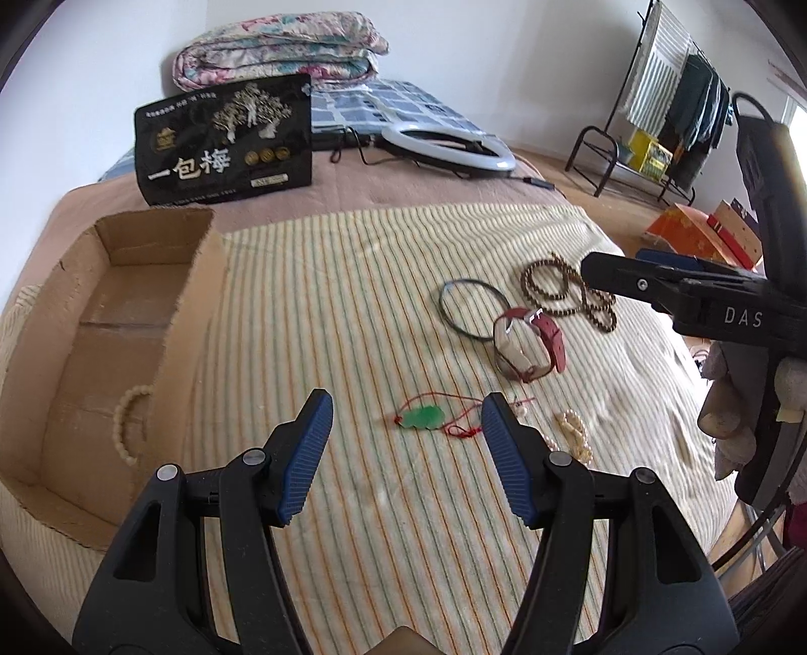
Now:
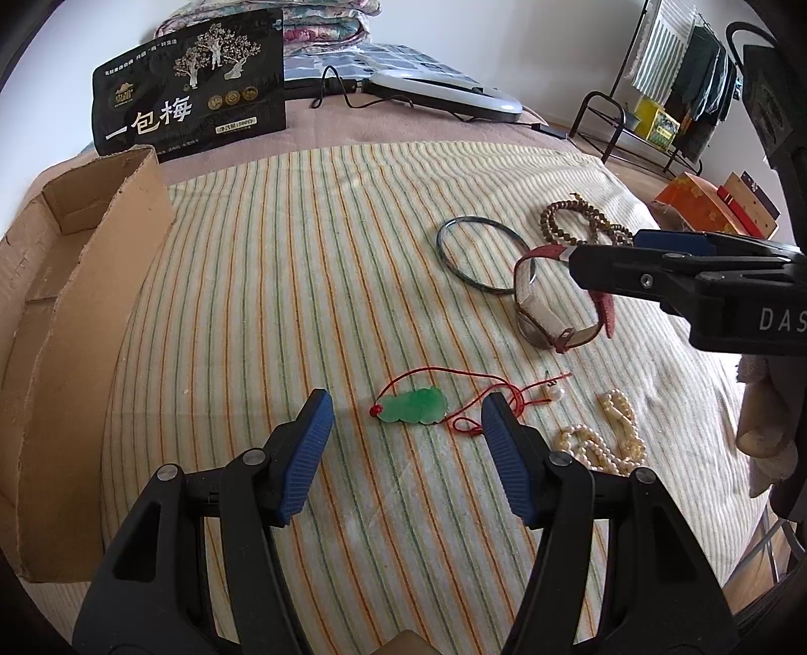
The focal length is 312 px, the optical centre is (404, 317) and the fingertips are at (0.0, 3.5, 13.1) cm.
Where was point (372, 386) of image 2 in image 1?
[395, 404]
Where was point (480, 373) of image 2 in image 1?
[467, 396]
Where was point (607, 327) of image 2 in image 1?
[557, 367]
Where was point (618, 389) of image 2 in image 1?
[572, 410]
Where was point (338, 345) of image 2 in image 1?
[371, 377]
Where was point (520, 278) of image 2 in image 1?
[498, 329]
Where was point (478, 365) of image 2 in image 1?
[466, 391]
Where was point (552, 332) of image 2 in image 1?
[520, 368]
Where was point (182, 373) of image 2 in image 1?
[256, 393]
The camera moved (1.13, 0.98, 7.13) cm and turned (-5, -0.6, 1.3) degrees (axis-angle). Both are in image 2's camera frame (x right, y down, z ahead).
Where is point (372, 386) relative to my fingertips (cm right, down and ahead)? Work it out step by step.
In image 1: (395, 404)
Lens distortion: small
Corrected for the turn = (395, 404) rotated by (5, 0.6, -1.3) degrees = (400, 375)
Disparity in x = 400 − 372 = 28 px
Pixels from centre = 400 − 404 = -4 px
Depth = (focal length × move right − pixels from centre × move ahead) / disparity = (312 × 1.13 − (-4) × 7.13) / 28 = (352.56 − (-28.52)) / 28 = 381.08 / 28 = 13.6 cm
Right of the camera = (x − centre x) × depth / focal length = (372 − 404) × 13.6 / 312 = -1.4 cm
Down from the camera = (y − centre y) × depth / focal length = (386 − 317) × 13.6 / 312 = 3.0 cm
From the fingertips = (right, down, depth) − fingertips = (-1.4, 3.0, 13.6) − (0.0, 3.5, 13.1) = (-1.4, -0.5, 0.5) cm
Would the fingertips close on that exact spot? maybe
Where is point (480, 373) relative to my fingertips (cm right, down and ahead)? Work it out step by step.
In image 1: (467, 396)
Lens distortion: small
Corrected for the turn = (467, 396) rotated by (5, 0.6, -1.3) degrees = (471, 366)
Disparity in x = 471 − 480 = -9 px, too small to triangulate
Depth by eye ≈ 14.8 cm
Right of the camera ≈ 3.7 cm
Down from the camera ≈ 2.8 cm
From the fingertips = (right, down, depth) − fingertips = (3.7, 2.8, 14.8) − (0.0, 3.5, 13.1) = (3.7, -0.7, 1.7) cm
Would the fingertips close on that exact spot? no
